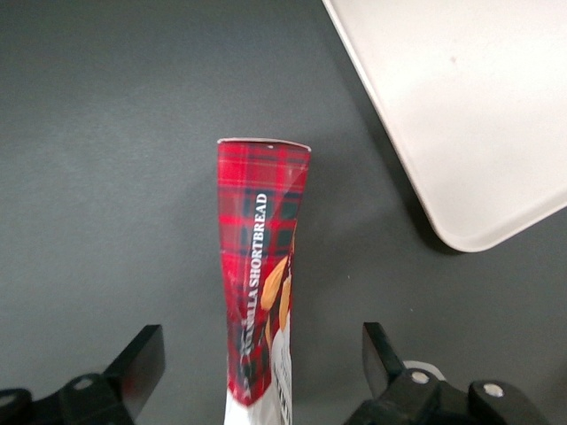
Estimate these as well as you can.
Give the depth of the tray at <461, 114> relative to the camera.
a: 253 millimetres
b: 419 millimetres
a
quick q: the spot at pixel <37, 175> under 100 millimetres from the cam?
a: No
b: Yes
a
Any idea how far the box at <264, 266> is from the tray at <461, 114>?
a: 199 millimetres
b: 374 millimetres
a
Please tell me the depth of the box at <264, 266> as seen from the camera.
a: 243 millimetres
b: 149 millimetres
b
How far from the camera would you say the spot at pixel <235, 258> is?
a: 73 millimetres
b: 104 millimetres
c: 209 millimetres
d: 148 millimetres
d
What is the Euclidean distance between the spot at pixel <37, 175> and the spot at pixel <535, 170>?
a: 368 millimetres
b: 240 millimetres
a
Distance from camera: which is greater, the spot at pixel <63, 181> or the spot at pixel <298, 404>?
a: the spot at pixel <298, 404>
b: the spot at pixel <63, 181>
a
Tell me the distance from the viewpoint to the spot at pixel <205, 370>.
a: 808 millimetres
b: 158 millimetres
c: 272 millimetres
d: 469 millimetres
c
